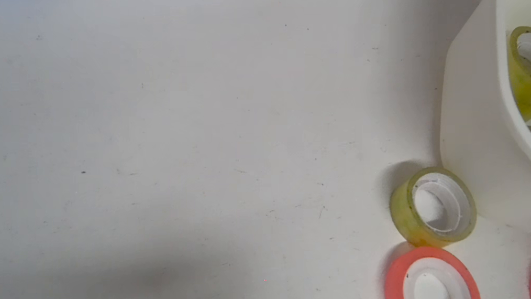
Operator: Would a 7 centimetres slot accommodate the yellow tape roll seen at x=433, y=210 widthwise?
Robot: Yep.
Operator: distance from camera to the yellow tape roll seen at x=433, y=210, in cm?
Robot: Around 20.9 centimetres.
